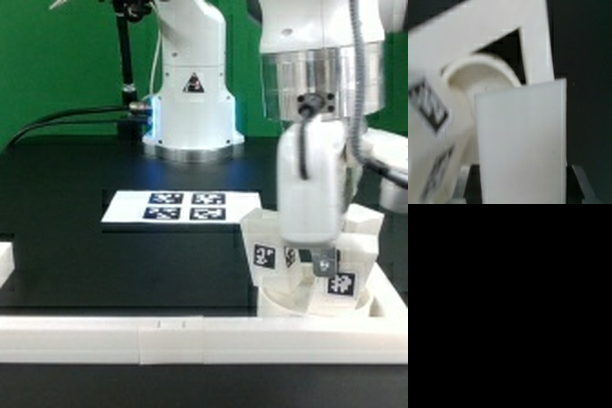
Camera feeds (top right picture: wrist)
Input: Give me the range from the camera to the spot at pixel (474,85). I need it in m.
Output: 0.142m.
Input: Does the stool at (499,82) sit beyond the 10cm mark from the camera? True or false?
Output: True.
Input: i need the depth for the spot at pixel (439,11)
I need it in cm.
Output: 13.6cm.
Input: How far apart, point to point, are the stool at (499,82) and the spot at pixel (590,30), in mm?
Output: 93mm.
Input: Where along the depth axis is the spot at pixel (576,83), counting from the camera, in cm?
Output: 14.7cm.
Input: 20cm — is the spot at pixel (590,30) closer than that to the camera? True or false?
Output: True.
